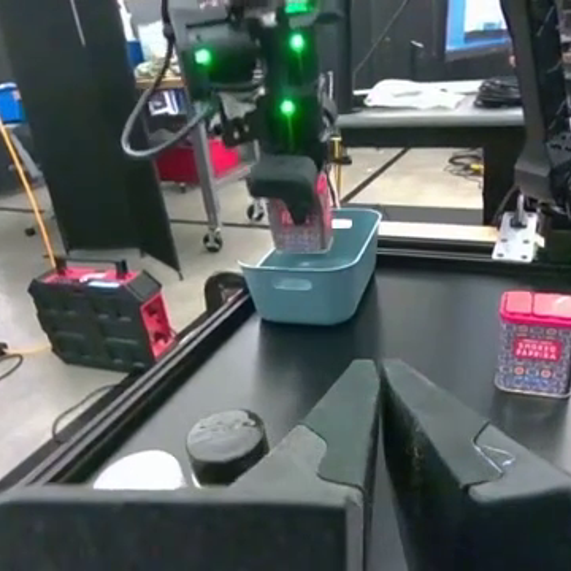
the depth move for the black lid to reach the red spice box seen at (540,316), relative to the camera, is farther
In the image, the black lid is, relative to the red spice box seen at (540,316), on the left.
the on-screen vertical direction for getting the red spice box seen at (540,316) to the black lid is down
